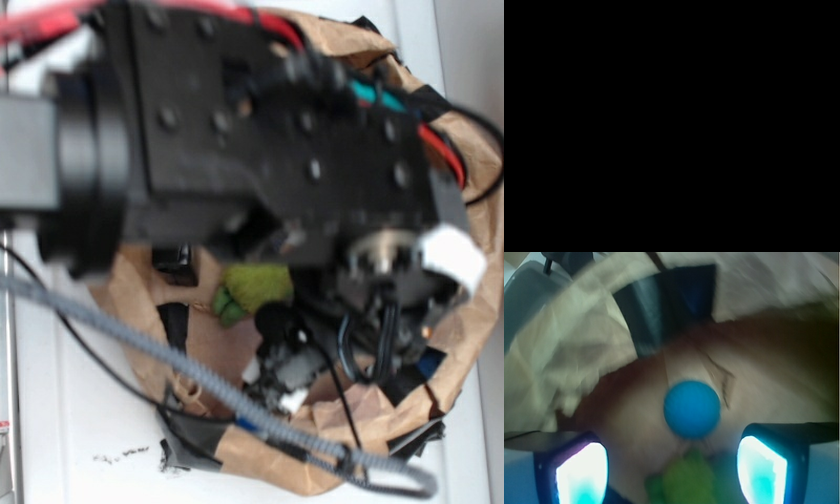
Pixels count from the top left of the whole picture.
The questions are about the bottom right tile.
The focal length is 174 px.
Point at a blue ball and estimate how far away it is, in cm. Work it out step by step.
Pixel: (692, 408)
Edge pixels: (691, 381), (691, 439)
Apparent size = 439 - 381 = 58 px
True size ≈ 4.0 cm
Depth = focal length × true size / apparent size = 174 × 4.0 / 58 = 12.0 cm
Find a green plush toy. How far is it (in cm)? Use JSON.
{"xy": [685, 478], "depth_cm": 11.3}
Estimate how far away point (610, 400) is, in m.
0.154
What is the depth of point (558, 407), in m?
0.069
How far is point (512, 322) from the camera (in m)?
0.257
